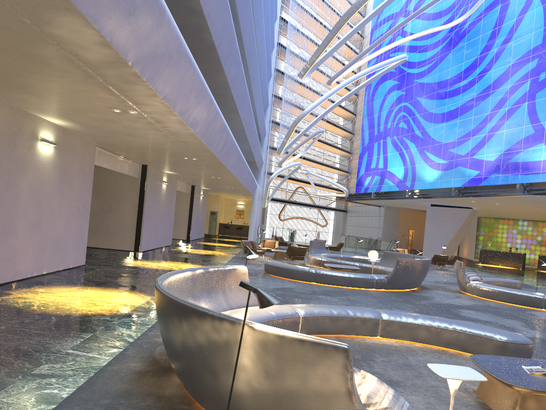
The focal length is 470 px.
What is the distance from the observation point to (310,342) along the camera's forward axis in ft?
10.1

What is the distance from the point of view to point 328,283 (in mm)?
13525

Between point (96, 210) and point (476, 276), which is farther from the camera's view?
point (96, 210)

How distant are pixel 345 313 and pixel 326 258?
1159cm

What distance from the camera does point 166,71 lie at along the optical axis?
6913 millimetres

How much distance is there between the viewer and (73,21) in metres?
4.54

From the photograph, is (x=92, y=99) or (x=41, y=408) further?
(x=92, y=99)

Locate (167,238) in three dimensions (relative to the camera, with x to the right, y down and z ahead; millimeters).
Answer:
(-5118, 835, 22969)

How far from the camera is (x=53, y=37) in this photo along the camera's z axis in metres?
5.04

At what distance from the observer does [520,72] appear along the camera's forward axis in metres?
26.2

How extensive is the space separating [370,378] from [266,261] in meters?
11.9

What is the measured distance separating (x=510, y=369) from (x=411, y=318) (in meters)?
2.44

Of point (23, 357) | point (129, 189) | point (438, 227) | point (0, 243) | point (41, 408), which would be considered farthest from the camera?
point (438, 227)

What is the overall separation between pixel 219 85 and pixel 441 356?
560 inches

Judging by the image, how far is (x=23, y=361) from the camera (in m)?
5.00

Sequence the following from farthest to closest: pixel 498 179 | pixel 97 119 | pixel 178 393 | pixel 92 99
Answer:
pixel 498 179 → pixel 97 119 → pixel 92 99 → pixel 178 393

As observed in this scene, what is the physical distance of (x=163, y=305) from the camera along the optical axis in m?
4.29

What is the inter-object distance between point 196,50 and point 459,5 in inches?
969

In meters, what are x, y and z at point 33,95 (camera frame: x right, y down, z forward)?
(-4.06, -2.13, 8.03)

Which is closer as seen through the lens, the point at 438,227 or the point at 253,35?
the point at 253,35

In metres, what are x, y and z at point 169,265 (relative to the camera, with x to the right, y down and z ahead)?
(-3.28, 1.41, 15.03)

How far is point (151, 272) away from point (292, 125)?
52.8 feet

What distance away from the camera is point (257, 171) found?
137 ft
